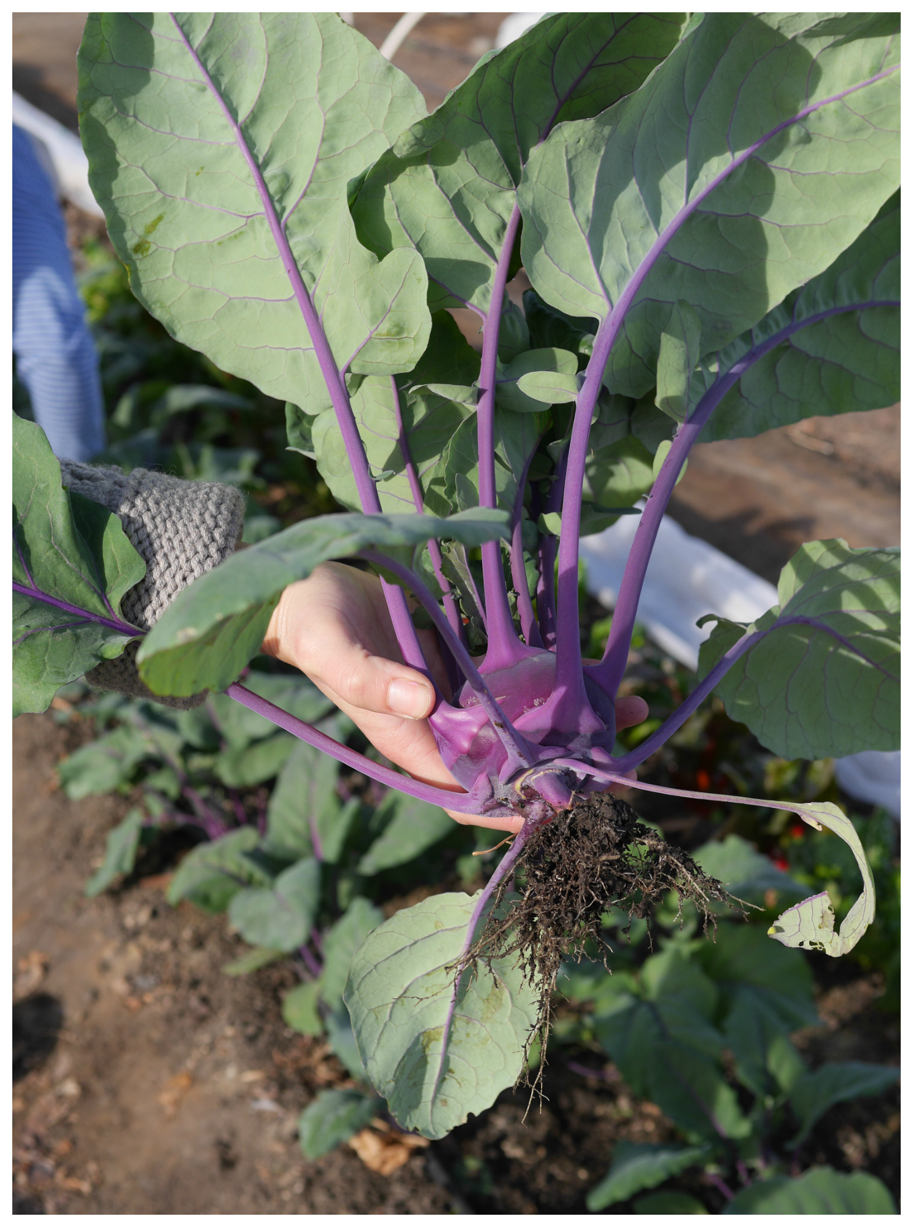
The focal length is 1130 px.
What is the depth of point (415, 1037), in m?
0.488
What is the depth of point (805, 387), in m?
0.529
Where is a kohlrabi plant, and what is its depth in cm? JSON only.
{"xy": [512, 442], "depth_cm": 49.2}
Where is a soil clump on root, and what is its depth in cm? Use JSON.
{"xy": [587, 891], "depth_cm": 45.9}
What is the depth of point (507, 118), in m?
0.449
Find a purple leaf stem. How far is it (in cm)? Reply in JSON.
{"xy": [322, 357], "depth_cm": 46.8}
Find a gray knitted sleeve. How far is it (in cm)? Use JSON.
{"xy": [163, 546], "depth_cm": 50.2}
